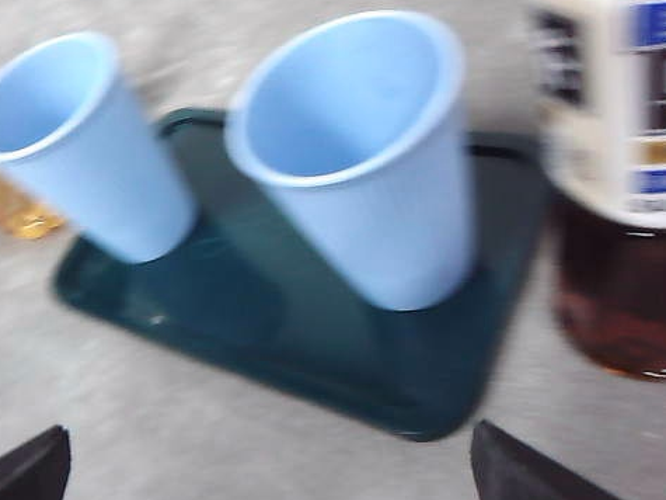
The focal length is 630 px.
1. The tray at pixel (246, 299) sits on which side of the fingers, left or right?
left
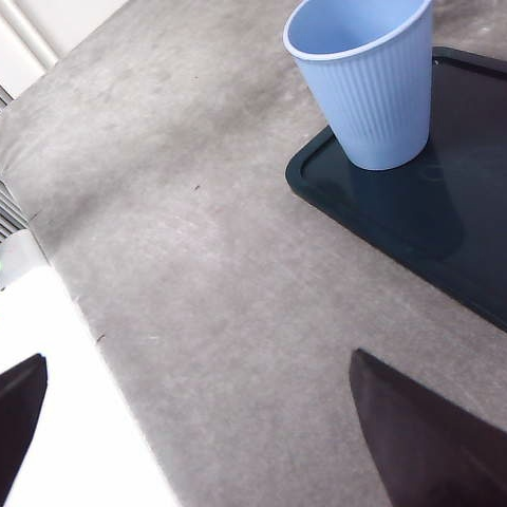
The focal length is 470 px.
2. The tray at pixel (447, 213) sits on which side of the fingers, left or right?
right
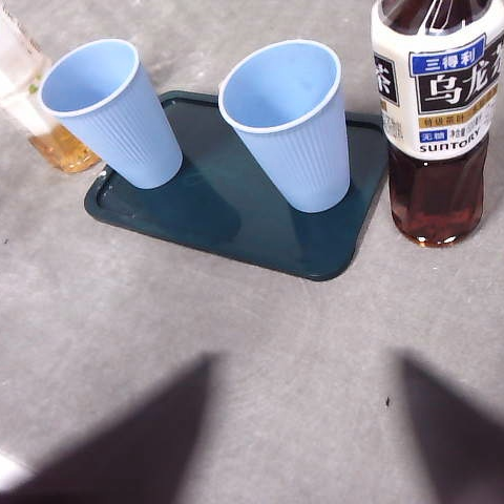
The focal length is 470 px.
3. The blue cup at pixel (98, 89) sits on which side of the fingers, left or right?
left
